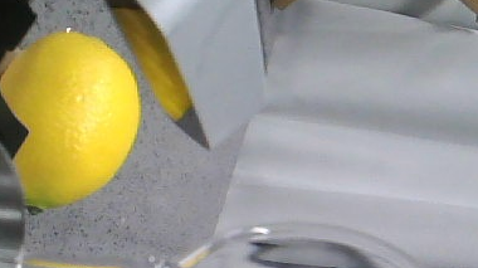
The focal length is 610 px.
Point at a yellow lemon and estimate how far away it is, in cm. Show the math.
Location: (69, 87)
Edge pixels: (57, 33), (90, 193)
Span in pixels = sqrt((90 - 57)**2 + (193 - 33)**2) = 163 px
True span ~ 7.6 cm
Distance = focal length * true span / span in pixels = 610 * 7.6 / 163 = 28.4 cm
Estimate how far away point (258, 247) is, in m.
0.124
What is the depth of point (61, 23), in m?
0.365
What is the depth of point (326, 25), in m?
0.779
